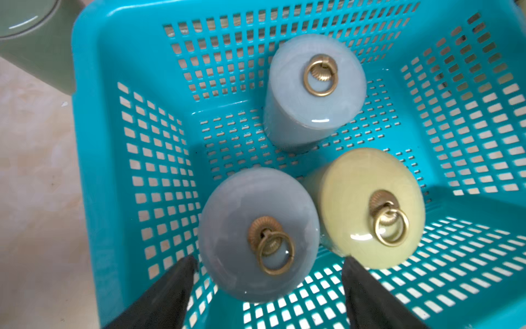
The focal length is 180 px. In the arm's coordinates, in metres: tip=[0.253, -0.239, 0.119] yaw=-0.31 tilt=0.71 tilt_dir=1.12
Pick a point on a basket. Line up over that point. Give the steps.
Basket: at (172, 62)
Going straight down, the gripper lands at: (263, 261)
Gap right in the picture ≈ -0.075 m
Gap up in the picture ≈ 0.144 m
Picture right, in the arm's axes = (cos(yaw), sin(yaw)) = (cos(-0.31), sin(-0.31)) = (0.952, -0.305)
Picture up, in the arm's axes = (-sin(yaw), cos(yaw)) = (0.305, 0.952)
Move = gap right * picture right + gap up * picture up = -0.075 * (0.952, -0.305) + 0.144 * (0.305, 0.952) = (-0.027, 0.160) m
Target = tip + move = (0.253, -0.239) + (-0.027, 0.160) = (0.226, -0.079) m
Distance to move = sqrt((-0.027)^2 + 0.160^2) = 0.162 m
Already lined up (within 0.02 m)? 0.162 >= 0.02, so no
